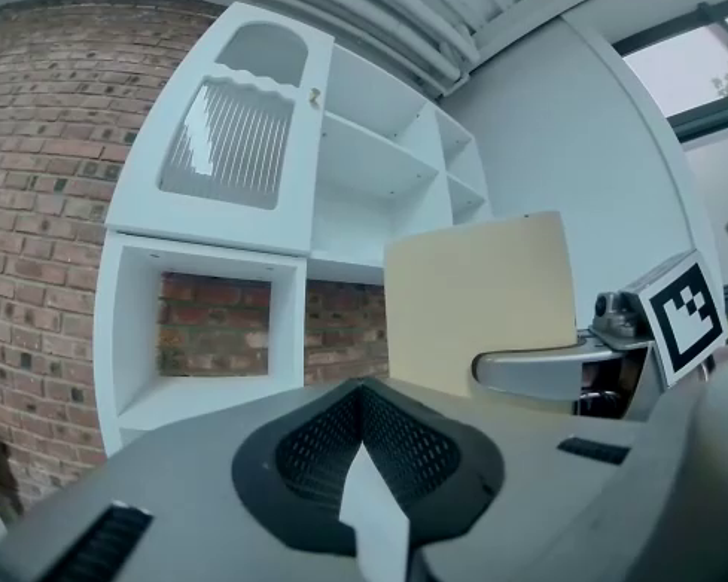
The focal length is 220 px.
(1) camera to the spot at [407, 231] distance pls
Answer in cm. A rough figure will do. Tell me briefly.
Solution: Around 72 centimeters.
(2) Is the spot at [457, 319] at a shallower depth than the spot at [386, 343]?
Solution: yes
(3) Which sits closer to the camera, the spot at [487, 322] or the spot at [538, 131], in this frame? Tell me briefly.
Solution: The closer one is the spot at [487, 322].
(4) Of the spot at [489, 154] and the spot at [404, 97], which sits deeper in the scene? Tell me briefly.
Solution: The spot at [489, 154], I'd say.
(5) Q: distance between the spot at [407, 231] and the spot at [487, 322]? Answer in cm. A rough figure will do. Tell me briefly.
Solution: Around 60 centimeters.
